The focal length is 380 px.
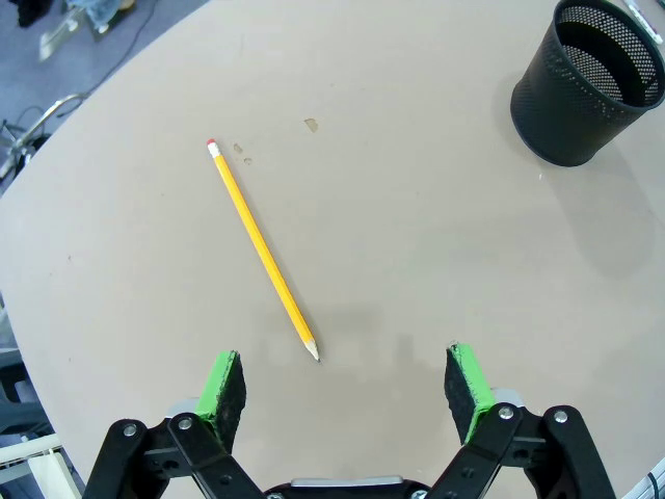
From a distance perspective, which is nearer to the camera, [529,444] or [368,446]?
[529,444]

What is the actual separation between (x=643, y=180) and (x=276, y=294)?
0.302 metres

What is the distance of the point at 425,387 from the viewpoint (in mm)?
235

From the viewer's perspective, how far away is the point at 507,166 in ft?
0.795

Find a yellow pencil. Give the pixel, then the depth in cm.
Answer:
(262, 251), 25.5 cm

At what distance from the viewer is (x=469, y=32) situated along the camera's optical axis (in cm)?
25.7

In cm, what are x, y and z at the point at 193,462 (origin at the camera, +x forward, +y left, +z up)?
(8.0, 3.5, -5.2)

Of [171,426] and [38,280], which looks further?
[38,280]

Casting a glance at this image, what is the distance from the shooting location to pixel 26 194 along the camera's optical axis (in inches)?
12.15

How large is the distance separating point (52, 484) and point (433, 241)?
1271mm

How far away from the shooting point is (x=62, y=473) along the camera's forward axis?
0.756 metres

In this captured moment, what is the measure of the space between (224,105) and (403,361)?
0.236 meters

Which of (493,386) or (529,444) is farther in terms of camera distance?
(493,386)

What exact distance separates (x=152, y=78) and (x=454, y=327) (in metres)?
0.331

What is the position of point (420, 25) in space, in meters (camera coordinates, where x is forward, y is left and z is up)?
(0.263, -0.072, 0.188)

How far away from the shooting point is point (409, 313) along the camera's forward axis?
0.242 meters

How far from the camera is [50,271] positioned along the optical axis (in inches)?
11.46

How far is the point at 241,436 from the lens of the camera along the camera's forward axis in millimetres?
249
